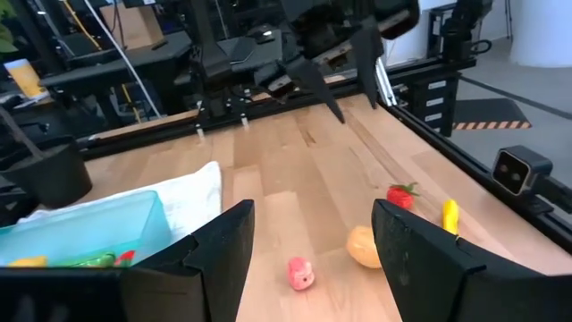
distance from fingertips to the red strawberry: 0.269 metres
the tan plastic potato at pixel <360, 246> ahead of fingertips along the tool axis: 0.146 metres
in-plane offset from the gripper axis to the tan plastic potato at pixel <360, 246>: 0.061 metres to the right / 0.120 metres down
